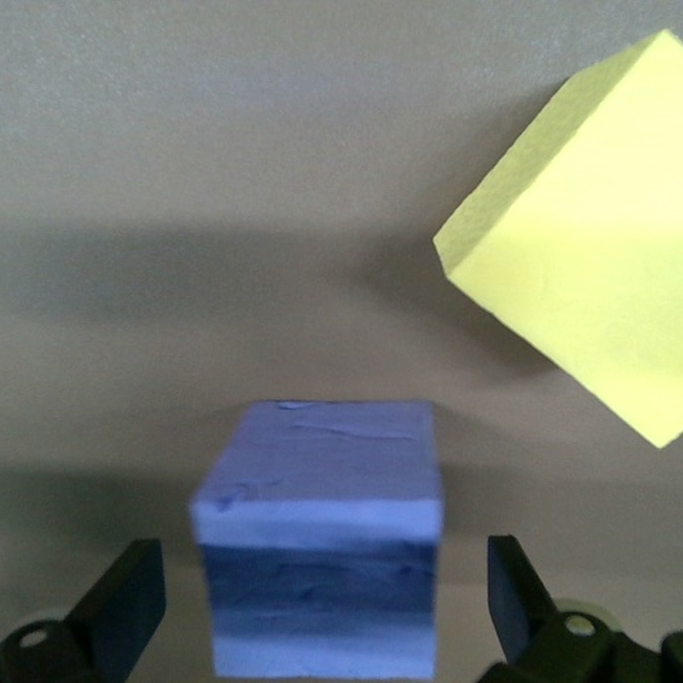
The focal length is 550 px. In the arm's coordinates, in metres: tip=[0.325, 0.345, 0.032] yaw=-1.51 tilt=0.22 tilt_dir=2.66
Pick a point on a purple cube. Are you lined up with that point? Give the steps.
Purple cube: pixel (319, 557)
Where the gripper would land: (327, 544)
Offset right in the picture ≈ 0.003 m
Offset up in the picture ≈ 0.019 m (measured in the arm's xy plane; from this camera angle, the point appears below the landing spot)
Picture right, in the arm's axes = (cos(yaw), sin(yaw)) = (cos(-1.51), sin(-1.51)) = (0.061, -0.998)
Picture up, in the arm's axes = (-sin(yaw), cos(yaw)) = (0.998, 0.061)
Move = offset right * picture right + offset up * picture up = 0.003 * (0.061, -0.998) + 0.019 * (0.998, 0.061) = (0.019, -0.002) m
New position = tip + move = (0.325, 0.345) + (0.019, -0.002) = (0.344, 0.343) m
Distance to move = sqrt(0.019^2 + (-0.002)^2) = 0.019 m
Lined up (within 0.02 m)? 0.019 < 0.02, so yes
